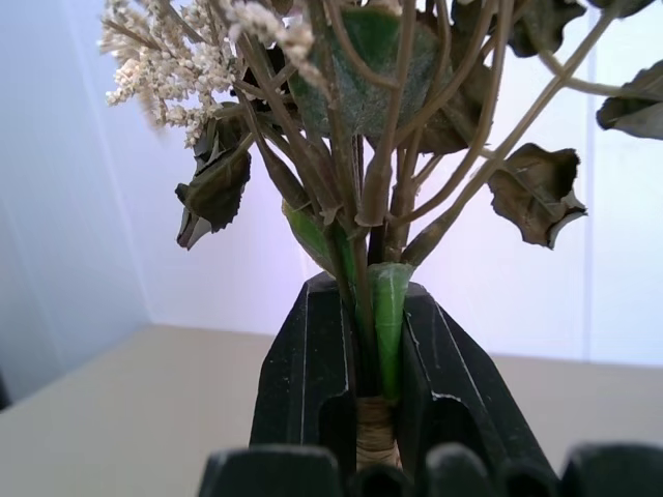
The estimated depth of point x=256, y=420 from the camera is 2.3 inches.
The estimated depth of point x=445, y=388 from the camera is 2.4 inches.
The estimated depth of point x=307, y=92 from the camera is 2.9 inches.
